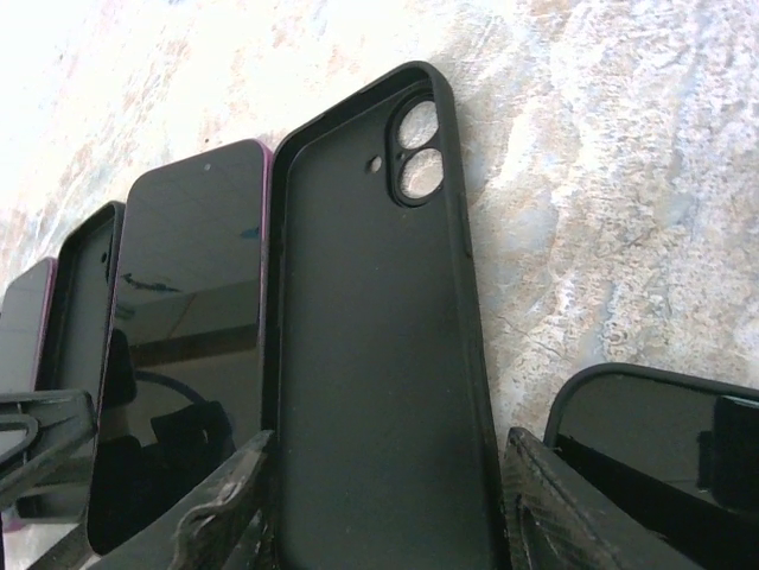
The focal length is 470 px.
If the arm picks up objects in order from the left of the image to the right, which does it grab first, the cased phone located at (664,451) or the purple phone located at (190,344)?
Answer:
the purple phone
If the purple phone located at (190,344)'s image x-coordinate (increasing rightward) were mistakenly reported using the cased phone located at (664,451)'s, would the value be too small or too large?
Answer:
too large
